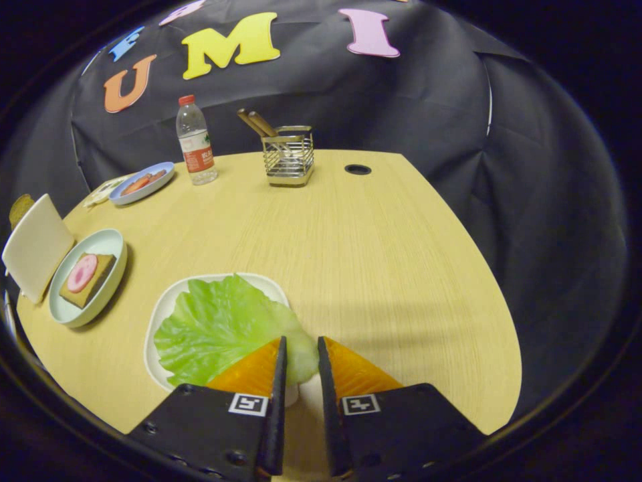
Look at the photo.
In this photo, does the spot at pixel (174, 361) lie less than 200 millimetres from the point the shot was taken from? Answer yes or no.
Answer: yes
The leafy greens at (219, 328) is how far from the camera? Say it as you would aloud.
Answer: one hundred forty millimetres
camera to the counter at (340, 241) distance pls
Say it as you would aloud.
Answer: two hundred fifty-six millimetres
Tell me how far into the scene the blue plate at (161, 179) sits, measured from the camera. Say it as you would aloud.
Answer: three hundred ninety-one millimetres
